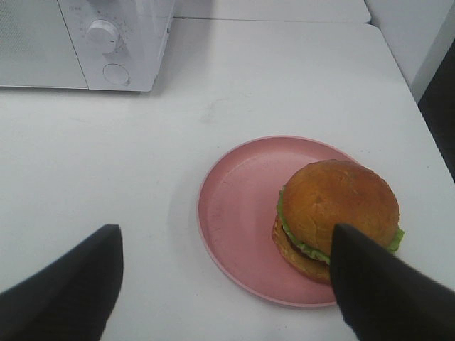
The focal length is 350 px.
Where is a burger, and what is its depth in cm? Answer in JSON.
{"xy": [338, 209], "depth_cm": 29.7}
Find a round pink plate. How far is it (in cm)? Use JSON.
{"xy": [234, 214], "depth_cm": 40.3}
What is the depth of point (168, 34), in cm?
63.0
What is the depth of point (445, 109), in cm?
59.5
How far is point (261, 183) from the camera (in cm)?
43.0
